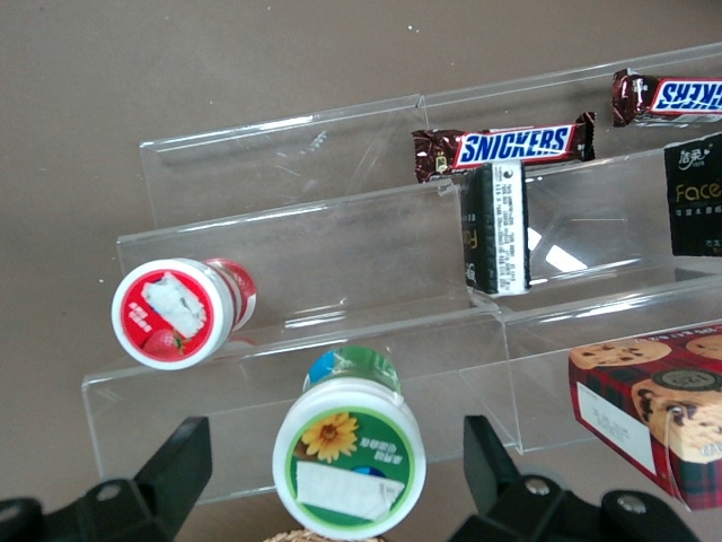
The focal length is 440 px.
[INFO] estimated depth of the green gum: 149 mm
